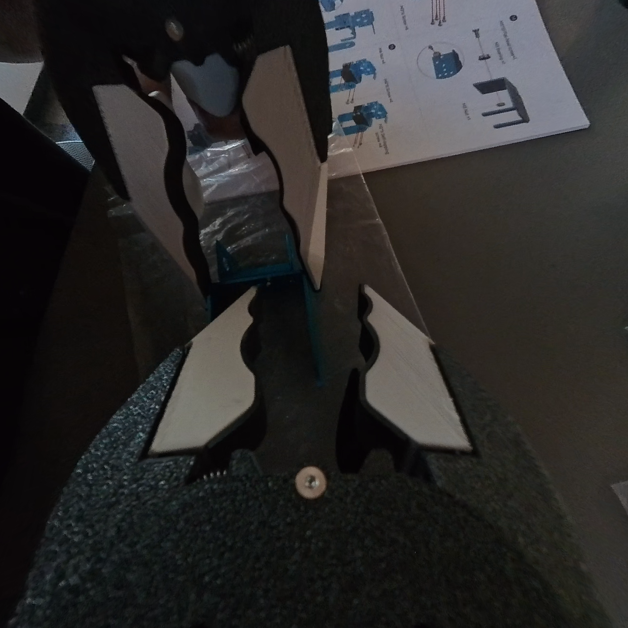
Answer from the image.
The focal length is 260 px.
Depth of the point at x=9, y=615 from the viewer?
Approx. 14.4 centimeters
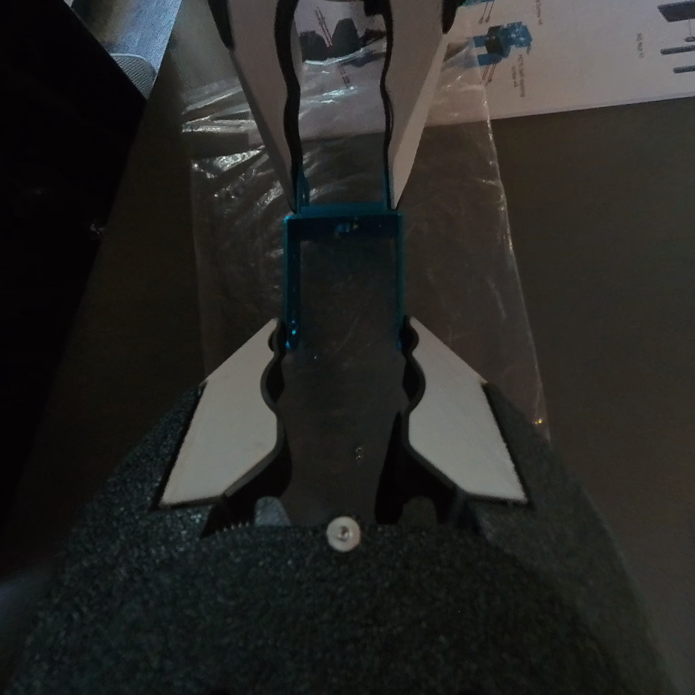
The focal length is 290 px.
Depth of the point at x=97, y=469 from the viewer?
Approx. 16.9 centimeters
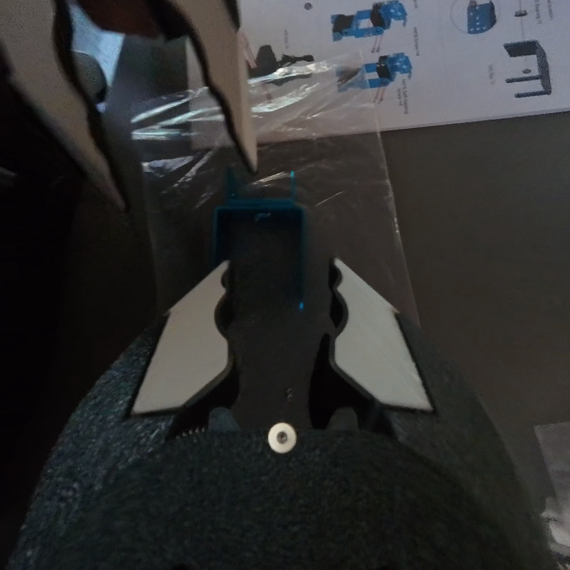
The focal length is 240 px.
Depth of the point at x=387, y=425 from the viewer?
Approx. 5.9 centimeters
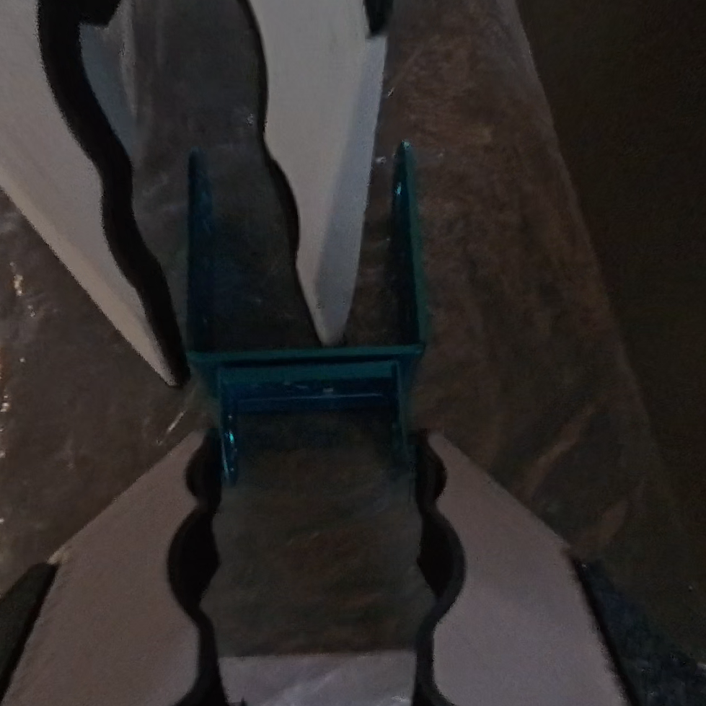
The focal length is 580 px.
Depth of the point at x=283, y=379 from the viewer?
Approx. 14.2 centimeters
